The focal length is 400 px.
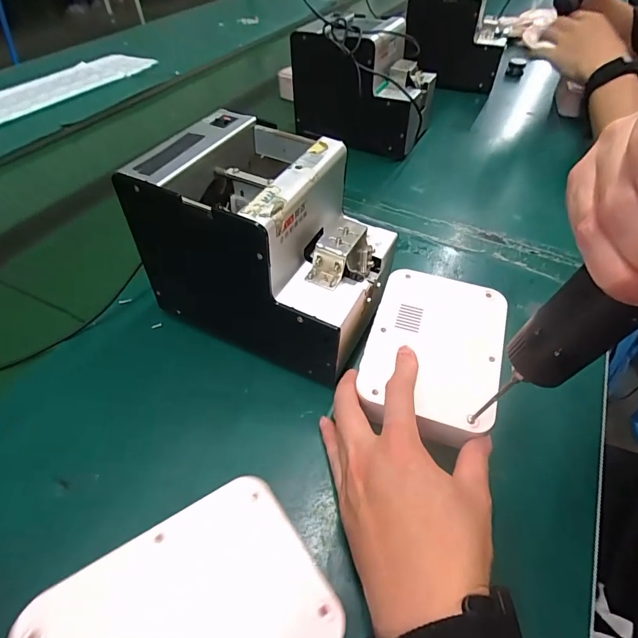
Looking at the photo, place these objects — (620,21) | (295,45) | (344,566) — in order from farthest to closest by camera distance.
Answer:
(620,21)
(295,45)
(344,566)

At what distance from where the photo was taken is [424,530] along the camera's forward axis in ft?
0.661

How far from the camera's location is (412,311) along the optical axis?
1.064 ft

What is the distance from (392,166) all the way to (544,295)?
287 mm

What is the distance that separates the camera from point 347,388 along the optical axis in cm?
29.5

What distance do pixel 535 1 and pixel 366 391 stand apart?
4.099 feet

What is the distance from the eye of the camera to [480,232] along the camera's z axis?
1.591 feet

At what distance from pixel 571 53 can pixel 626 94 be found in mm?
105

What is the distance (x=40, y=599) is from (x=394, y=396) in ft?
0.679

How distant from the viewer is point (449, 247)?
46.6 cm

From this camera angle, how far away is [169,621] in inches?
7.48

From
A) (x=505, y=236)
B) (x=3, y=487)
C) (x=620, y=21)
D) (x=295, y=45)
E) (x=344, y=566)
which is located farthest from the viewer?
(x=620, y=21)

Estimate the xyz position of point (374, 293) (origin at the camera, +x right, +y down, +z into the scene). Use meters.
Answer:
(0.046, -0.021, 0.332)

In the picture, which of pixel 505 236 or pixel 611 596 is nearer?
pixel 611 596

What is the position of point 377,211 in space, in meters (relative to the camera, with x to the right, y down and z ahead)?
(0.073, -0.135, 0.511)

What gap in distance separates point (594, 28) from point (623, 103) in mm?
120

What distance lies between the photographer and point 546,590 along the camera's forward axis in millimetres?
261

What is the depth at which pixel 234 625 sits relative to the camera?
0.194 meters

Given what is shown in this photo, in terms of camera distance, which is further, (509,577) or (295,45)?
(295,45)

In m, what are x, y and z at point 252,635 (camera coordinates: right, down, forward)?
(-0.031, 0.151, 0.192)

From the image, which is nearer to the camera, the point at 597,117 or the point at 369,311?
the point at 369,311

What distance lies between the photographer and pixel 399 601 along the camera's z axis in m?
0.188

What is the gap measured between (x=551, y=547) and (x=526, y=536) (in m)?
0.015
